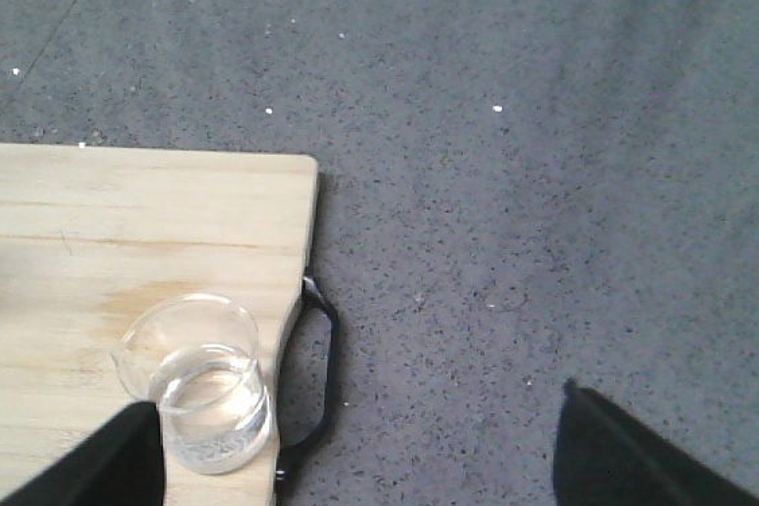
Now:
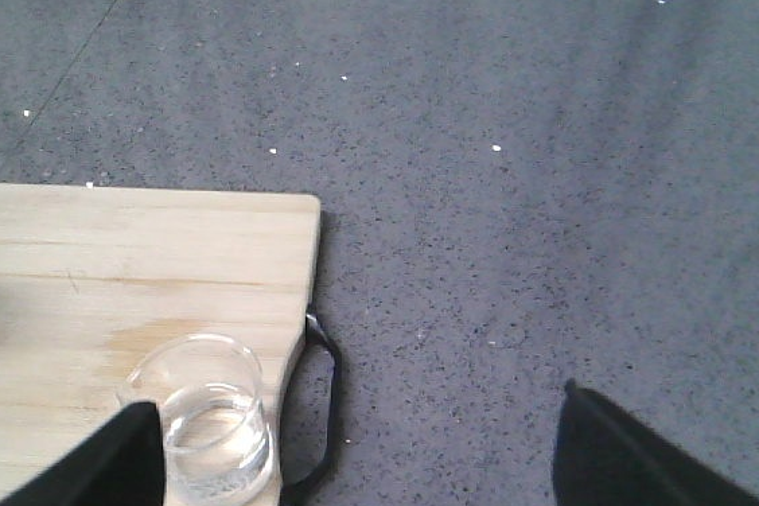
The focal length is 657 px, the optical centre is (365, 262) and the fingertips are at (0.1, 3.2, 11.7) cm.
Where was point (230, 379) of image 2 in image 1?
[227, 340]
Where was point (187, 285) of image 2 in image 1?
[183, 247]
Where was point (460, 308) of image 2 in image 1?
[460, 272]
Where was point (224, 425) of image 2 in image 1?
[220, 387]
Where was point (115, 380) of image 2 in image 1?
[109, 342]
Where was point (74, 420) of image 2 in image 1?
[70, 382]
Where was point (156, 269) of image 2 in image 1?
[151, 231]
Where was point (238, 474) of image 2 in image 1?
[236, 435]
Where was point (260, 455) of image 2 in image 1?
[257, 417]
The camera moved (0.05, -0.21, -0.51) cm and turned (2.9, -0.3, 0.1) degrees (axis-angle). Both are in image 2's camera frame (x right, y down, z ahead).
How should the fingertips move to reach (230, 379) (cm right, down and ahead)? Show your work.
Same point in image 1: (227, 340)
Lens distortion: small
Without the rotation = (227, 340) rotated by (-2.9, 0.3, -0.1) degrees = (230, 374)
Parallax in y = 374 - 379 = -5 px, too small to triangulate
Depth ≈ 27.6 cm
Right of the camera = (x - centre x) · depth / focal length = (230 - 365) · 27.6 / 657 = -5.7 cm
Down from the camera = (y - centre y) · depth / focal length = (379 - 262) · 27.6 / 657 = 4.9 cm
Offset = (right, down, depth) - fingertips = (-5.7, 4.9, 27.6) - (0.1, 3.2, 11.7) = (-5.8, 1.7, 15.9) cm
Between the fingers? no
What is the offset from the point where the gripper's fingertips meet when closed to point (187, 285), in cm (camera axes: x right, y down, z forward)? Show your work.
Same point in image 1: (183, 247)
Lens distortion: small
Without the rotation = (183, 247) rotated by (-2.9, 0.3, -0.1) degrees = (187, 281)
Parallax in y = 281 - 285 = -4 px, too small to triangulate
Depth ≈ 34.8 cm
Right of the camera = (x - centre x) · depth / focal length = (187 - 365) · 34.8 / 657 = -9.4 cm
Down from the camera = (y - centre y) · depth / focal length = (285 - 262) · 34.8 / 657 = 1.2 cm
Offset = (right, down, depth) - fingertips = (-9.4, 1.2, 34.8) - (0.1, 3.2, 11.7) = (-9.5, -2.0, 23.1) cm
Between the fingers? no
